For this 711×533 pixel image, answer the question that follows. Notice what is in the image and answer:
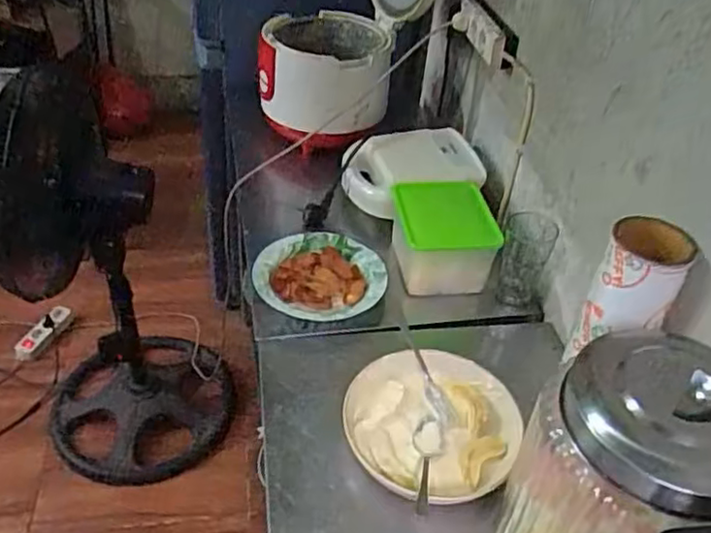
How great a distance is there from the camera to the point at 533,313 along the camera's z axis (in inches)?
41.42

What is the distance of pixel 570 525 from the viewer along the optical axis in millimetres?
615

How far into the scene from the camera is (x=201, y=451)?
1652mm

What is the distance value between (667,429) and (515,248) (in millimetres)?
528

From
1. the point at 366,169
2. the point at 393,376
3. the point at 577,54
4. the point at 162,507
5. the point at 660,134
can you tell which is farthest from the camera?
the point at 162,507

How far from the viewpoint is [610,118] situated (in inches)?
33.91

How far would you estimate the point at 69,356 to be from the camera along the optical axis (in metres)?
1.84

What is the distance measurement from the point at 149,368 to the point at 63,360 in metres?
0.25

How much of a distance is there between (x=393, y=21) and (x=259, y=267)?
0.62m

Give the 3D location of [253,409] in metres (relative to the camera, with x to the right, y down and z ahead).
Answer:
(-0.264, 0.370, 1.698)

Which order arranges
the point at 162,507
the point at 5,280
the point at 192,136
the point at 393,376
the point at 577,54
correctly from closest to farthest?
the point at 393,376 → the point at 577,54 → the point at 162,507 → the point at 5,280 → the point at 192,136

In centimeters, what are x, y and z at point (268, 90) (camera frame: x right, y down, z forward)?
(-17.2, -34.6, 129.0)

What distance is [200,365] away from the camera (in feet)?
6.01

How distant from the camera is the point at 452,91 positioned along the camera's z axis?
1591mm

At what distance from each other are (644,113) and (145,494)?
1381mm

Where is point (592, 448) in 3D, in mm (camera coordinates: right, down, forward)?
(205, 157, 569)

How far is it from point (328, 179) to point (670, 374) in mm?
899

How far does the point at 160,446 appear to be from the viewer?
167.2 cm

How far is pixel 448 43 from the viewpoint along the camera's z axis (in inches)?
54.01

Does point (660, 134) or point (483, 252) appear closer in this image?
point (660, 134)

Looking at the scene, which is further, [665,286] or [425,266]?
[425,266]

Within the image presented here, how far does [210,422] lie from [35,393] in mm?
490

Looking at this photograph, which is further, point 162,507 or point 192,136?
point 192,136
